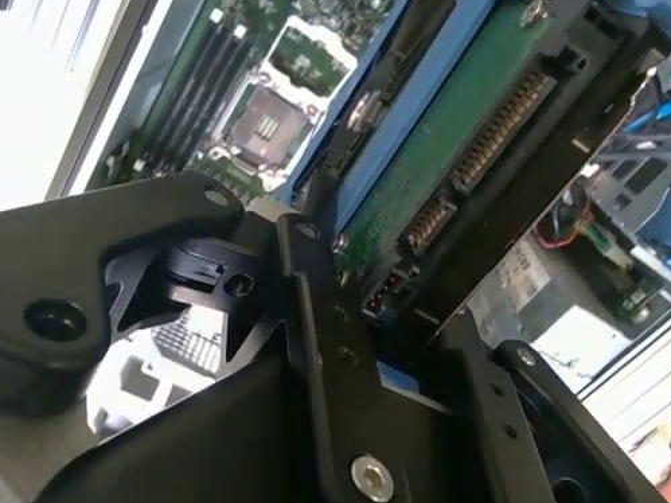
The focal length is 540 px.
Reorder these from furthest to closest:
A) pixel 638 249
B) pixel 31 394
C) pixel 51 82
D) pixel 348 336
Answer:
pixel 51 82
pixel 638 249
pixel 348 336
pixel 31 394

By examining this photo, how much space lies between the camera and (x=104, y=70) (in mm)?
308

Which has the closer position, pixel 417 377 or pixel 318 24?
pixel 417 377

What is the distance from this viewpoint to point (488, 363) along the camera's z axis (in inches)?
4.17

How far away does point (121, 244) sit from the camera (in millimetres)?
85

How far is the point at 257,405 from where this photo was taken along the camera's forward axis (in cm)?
7.8

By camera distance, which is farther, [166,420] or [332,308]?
[332,308]

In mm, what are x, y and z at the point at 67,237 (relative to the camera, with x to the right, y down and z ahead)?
(-40, -2, 80)

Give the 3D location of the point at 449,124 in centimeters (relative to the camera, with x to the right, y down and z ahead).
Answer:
(2.4, -2.6, 10.9)

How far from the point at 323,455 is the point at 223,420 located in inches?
0.61

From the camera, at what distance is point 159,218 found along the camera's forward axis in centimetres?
9.4

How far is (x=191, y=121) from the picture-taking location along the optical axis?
1.558ft

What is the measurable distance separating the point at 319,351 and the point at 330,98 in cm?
40.8

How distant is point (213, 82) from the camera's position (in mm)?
458

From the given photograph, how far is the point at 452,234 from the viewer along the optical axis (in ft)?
0.35

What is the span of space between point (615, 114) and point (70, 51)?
0.50 meters

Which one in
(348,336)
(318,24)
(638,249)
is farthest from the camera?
(318,24)

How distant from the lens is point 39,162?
520 millimetres

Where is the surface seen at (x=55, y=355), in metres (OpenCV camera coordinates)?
(-0.033, 0.012, 0.064)

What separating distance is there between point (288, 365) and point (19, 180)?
0.55 m

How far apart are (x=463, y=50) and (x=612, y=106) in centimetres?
3.6

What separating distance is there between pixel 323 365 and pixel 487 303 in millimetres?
423

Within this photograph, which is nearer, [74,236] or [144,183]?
[74,236]
